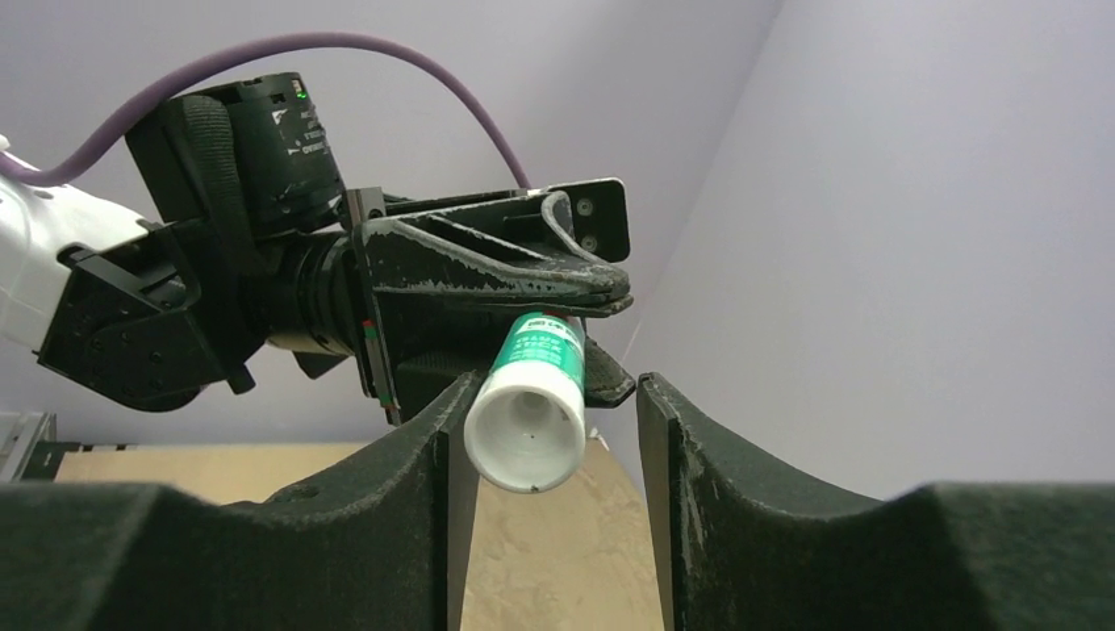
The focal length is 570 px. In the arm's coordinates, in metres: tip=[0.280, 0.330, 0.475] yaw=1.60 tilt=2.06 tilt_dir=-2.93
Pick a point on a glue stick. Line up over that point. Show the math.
Glue stick: pixel (523, 421)
Where the gripper would land: (560, 424)
Offset right in the image ≈ -0.012 m
Offset up in the image ≈ -0.042 m
Image right, in the arm's axes = (cos(yaw), sin(yaw)) = (cos(1.60), sin(1.60)) = (-0.029, 1.000)
Image up, in the arm's axes = (-sin(yaw), cos(yaw)) = (-1.000, -0.029)
Move = offset right · image right + offset up · image up = -0.012 · (-0.029, 1.000) + (-0.042) · (-1.000, -0.029) = (0.042, -0.011) m
Target = tip + move = (0.280, 0.330) + (0.042, -0.011) = (0.322, 0.319) m
Distance to move = √(0.042² + (-0.011)²) = 0.043 m
Lined up before moving (within 0.02 m)? 0.043 ≥ 0.02, so no
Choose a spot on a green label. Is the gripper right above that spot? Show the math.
Green label: pixel (543, 338)
Where the gripper would land: (560, 424)
Offset right in the image ≈ -0.013 m
Offset up in the image ≈ -0.021 m (measured parallel to the ground, though from here the point appears above the landing spot)
Image right, in the arm's axes = (cos(yaw), sin(yaw)) = (cos(1.60), sin(1.60)) = (-0.029, 1.000)
Image up, in the arm's axes = (-sin(yaw), cos(yaw)) = (-1.000, -0.029)
Move = offset right · image right + offset up · image up = -0.013 · (-0.029, 1.000) + (-0.021) · (-1.000, -0.029) = (0.021, -0.012) m
Target = tip + move = (0.280, 0.330) + (0.021, -0.012) = (0.301, 0.318) m
Distance to move = √(0.021² + (-0.012)²) = 0.024 m
Lined up (within 0.02 m)? 0.024 ≥ 0.02, so no
